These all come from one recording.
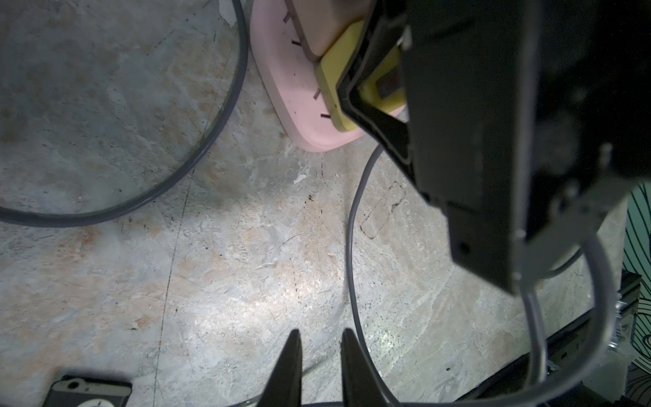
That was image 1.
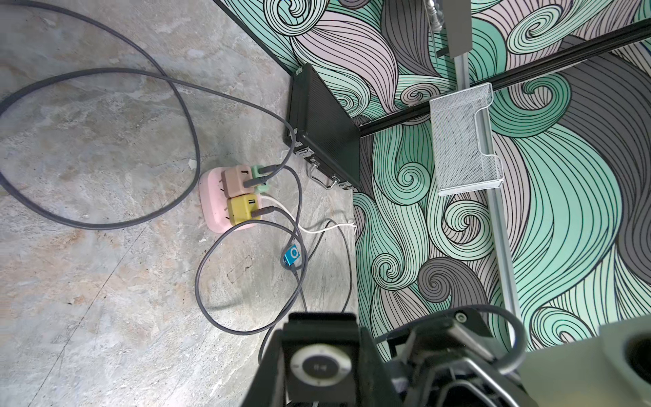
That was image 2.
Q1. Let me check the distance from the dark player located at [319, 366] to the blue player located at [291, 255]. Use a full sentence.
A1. The direct distance between the dark player located at [319, 366] and the blue player located at [291, 255] works out to 43.0 centimeters.

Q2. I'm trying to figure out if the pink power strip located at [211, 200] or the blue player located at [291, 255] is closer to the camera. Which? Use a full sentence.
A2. Looking at the pink power strip located at [211, 200] and the blue player located at [291, 255], what sits nearer the lens is the pink power strip.

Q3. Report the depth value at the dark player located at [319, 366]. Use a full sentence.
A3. The range from the camera to the dark player located at [319, 366] is 7.3 centimeters.

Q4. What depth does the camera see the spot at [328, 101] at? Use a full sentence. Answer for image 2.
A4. The image puts the spot at [328, 101] at a depth of 61.8 centimeters.

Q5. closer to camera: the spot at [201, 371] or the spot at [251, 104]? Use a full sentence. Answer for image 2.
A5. Of the spot at [201, 371] and the spot at [251, 104], the camera is closer to the spot at [201, 371].

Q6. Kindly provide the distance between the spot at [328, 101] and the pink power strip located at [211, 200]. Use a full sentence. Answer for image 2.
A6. The actual distance between the spot at [328, 101] and the pink power strip located at [211, 200] is close to 42.2 centimeters.

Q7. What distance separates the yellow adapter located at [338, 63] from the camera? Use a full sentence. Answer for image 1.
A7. Looking through the camera, the yellow adapter located at [338, 63] is about 11.7 centimeters away.

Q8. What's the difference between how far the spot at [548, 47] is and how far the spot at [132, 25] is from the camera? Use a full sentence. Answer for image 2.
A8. The range offset of the spot at [548, 47] beyond the spot at [132, 25] is 26.5 centimeters.

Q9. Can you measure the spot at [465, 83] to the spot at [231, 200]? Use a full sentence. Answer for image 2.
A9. The straight-line distance between the spot at [465, 83] and the spot at [231, 200] is 70.1 centimeters.

